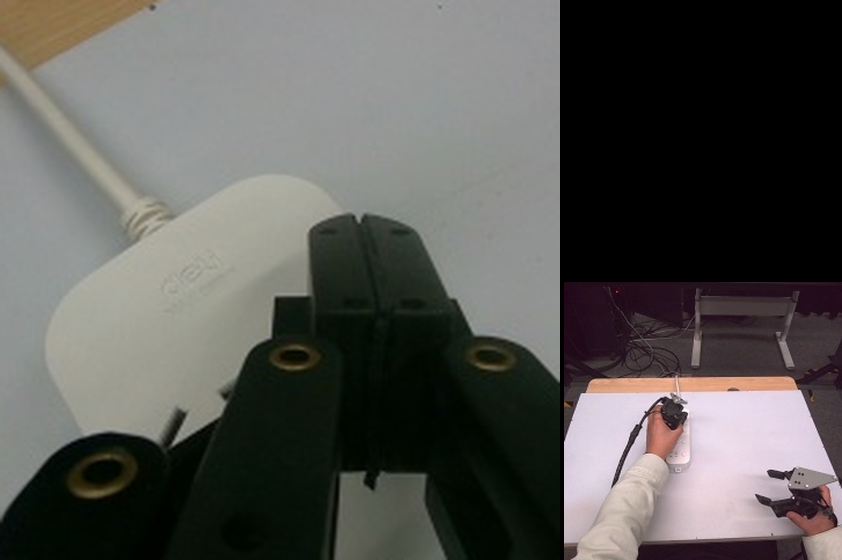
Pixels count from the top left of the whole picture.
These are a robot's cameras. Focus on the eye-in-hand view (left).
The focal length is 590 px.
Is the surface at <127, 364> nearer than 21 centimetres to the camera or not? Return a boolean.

True

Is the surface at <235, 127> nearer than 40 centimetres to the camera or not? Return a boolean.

True

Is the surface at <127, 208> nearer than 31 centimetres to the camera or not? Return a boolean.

True

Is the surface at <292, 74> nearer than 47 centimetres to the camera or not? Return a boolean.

True

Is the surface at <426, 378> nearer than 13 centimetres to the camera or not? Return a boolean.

True

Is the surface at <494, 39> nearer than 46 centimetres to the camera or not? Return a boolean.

True

